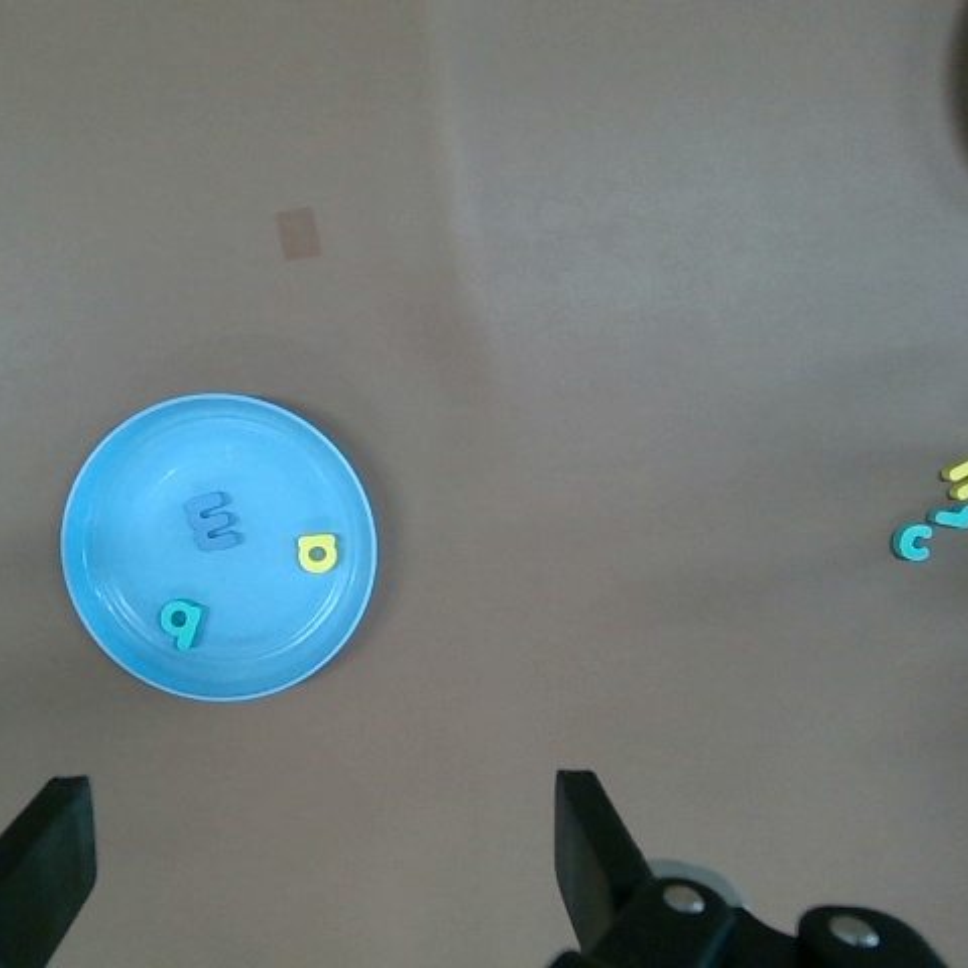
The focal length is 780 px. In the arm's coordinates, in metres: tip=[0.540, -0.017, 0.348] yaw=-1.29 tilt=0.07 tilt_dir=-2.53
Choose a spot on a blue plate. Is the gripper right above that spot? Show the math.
Blue plate: pixel (220, 525)
Spot straight below the gripper: (350, 508)
Offset right in the picture ≈ -0.084 m
Offset up in the picture ≈ -0.010 m
Picture right, in the arm's axes = (cos(yaw), sin(yaw)) = (cos(-1.29), sin(-1.29)) = (0.277, -0.961)
Picture up, in the arm's axes = (-sin(yaw), cos(yaw)) = (0.961, 0.277)
Move = offset right × picture right + offset up × picture up = -0.084 × (0.277, -0.961) + (-0.010) × (0.961, 0.277) = (-0.033, 0.078) m
Target = tip + move = (0.540, -0.017) + (-0.033, 0.078) = (0.507, 0.061) m
Distance to move = √((-0.033)² + 0.078²) = 0.085 m
Lined up (within 0.02 m)? 0.085 ≥ 0.02, so no
